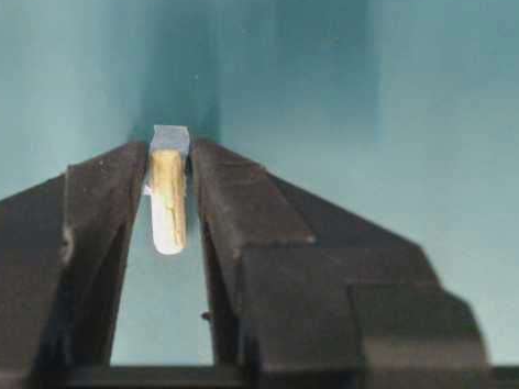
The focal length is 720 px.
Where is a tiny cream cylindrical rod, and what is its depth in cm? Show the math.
Location: (168, 201)
Edge pixels: (164, 254), (168, 125)
Size in pixels = sqrt((168 - 164)^2 + (254 - 125)^2) = 129 px
Physical size ≈ 3.3 cm
Distance from the camera = focal length * physical size / size in pixels = 720 * 3.3 / 129 = 18.4 cm
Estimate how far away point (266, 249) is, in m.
0.090
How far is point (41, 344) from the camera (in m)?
0.082
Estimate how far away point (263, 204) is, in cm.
10.7
